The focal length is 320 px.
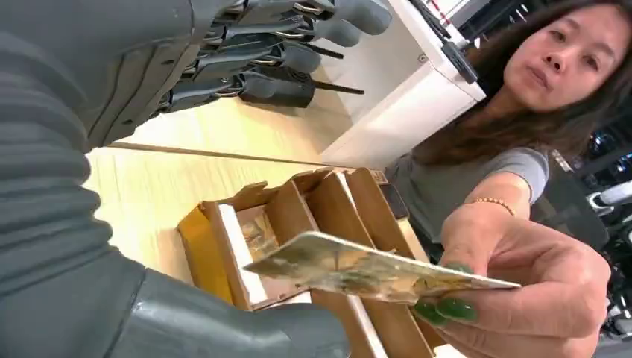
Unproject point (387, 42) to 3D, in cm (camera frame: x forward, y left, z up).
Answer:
(62.7, -12.5, 27.8)

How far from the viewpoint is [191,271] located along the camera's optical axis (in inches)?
12.37

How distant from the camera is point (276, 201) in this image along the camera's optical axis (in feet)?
1.150

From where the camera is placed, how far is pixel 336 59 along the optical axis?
69.1cm

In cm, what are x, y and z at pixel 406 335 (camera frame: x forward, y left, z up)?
(30.8, -8.0, -14.6)

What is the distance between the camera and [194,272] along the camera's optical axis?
1.017 ft

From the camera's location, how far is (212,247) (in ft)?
0.966

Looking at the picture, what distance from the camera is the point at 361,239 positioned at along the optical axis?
34.5 centimetres

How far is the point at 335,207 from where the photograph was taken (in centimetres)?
36.8

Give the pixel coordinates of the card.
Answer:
[358, 271]

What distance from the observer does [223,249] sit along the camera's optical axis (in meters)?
0.285
